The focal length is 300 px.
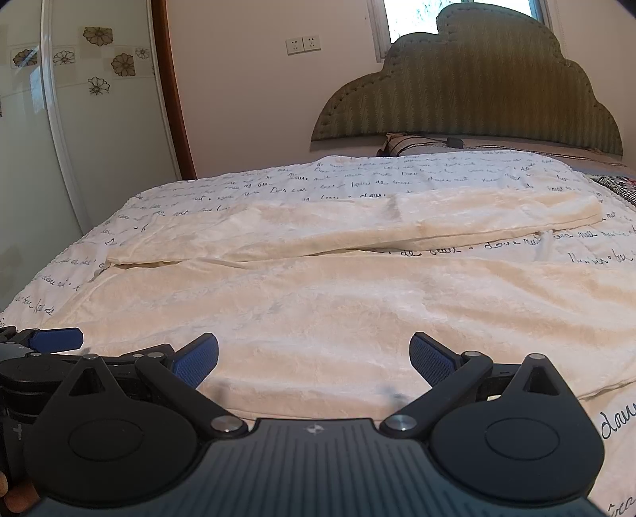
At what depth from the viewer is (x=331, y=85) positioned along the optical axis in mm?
1388

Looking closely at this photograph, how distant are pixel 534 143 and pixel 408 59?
858mm

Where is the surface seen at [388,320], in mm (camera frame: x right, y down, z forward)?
(59, 43, 250)

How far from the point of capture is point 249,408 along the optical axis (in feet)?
0.643

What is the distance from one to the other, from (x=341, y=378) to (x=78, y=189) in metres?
1.401

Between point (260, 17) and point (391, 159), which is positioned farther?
point (260, 17)

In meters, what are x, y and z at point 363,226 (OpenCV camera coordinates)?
(0.058, -0.060, 0.394)

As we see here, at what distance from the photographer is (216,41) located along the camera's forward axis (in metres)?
1.291

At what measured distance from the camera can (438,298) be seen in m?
0.265

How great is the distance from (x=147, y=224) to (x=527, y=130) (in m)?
1.822

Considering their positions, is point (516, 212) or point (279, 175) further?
point (279, 175)

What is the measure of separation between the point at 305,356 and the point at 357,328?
4.9 centimetres

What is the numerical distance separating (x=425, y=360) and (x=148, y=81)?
76.43 inches

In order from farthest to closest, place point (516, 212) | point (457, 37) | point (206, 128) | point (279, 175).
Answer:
1. point (206, 128)
2. point (457, 37)
3. point (279, 175)
4. point (516, 212)

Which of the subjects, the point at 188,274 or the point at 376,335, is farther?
the point at 188,274

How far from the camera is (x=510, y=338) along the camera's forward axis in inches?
8.02

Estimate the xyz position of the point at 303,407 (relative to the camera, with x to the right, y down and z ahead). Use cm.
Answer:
(-1.2, 9.5, 19.2)

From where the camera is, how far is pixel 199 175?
177.1cm

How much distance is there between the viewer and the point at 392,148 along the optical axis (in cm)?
118.5

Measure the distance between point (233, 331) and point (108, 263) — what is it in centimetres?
33.8

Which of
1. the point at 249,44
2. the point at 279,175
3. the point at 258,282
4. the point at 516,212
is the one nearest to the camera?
the point at 258,282

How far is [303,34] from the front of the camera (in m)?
1.249

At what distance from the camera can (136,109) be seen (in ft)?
4.076
